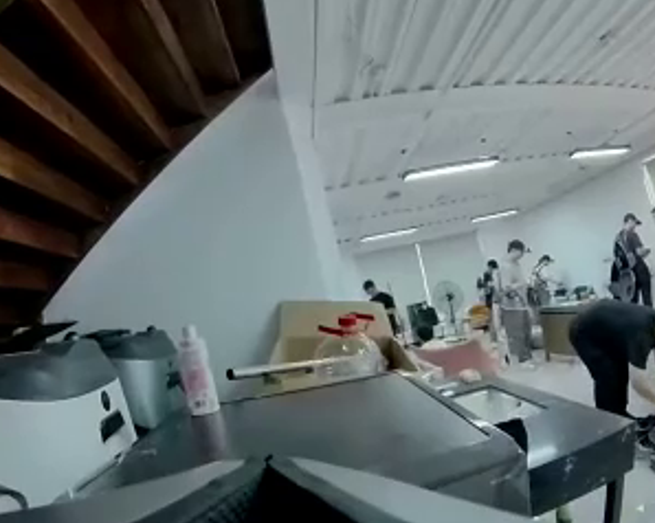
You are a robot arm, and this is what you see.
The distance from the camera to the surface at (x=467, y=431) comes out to 0.4 m.
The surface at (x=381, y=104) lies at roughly 2.7 m from the camera.
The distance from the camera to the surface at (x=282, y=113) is 1.9 m.
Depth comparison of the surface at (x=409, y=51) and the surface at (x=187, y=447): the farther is the surface at (x=409, y=51).
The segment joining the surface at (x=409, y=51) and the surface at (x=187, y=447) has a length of 2.6 m.
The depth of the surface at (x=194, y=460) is 0.4 m.
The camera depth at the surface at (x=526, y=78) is 2.7 m.
